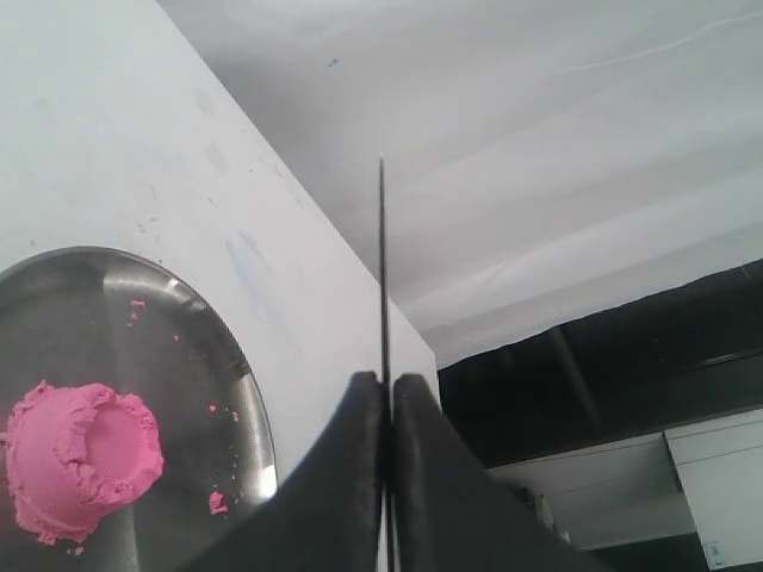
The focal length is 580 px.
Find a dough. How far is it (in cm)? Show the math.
Pixel: (84, 459)
Edge pixels: (22, 399), (121, 506)
Span in pixels = √((121 - 22)² + (506 - 399)²) = 146 px
Physical span ≈ 7.3 cm
Distance = focal length · physical span / span in pixels = 580 · 7.3 / 146 = 29.0 cm
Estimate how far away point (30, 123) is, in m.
0.37
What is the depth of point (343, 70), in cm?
71.7
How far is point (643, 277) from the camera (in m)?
1.02
